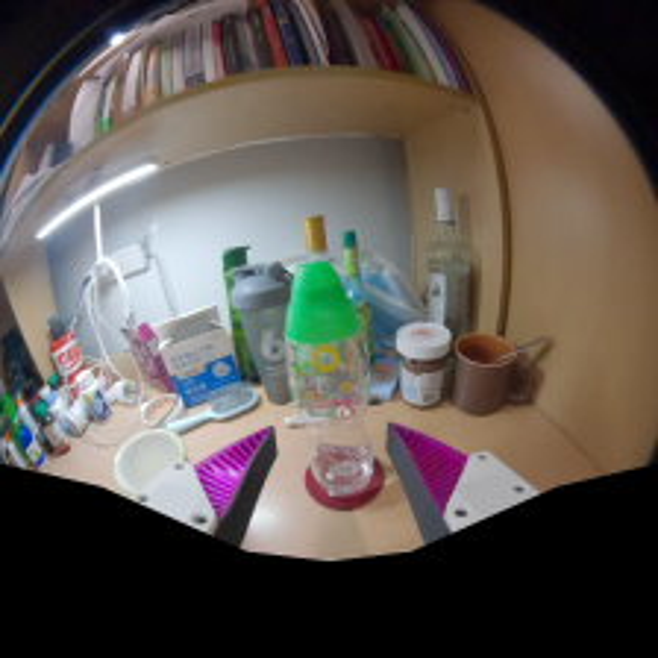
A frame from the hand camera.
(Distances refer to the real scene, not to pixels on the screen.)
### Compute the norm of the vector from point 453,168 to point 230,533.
51.0 cm.

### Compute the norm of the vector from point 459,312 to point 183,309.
62.8 cm.

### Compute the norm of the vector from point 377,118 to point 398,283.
30.7 cm.

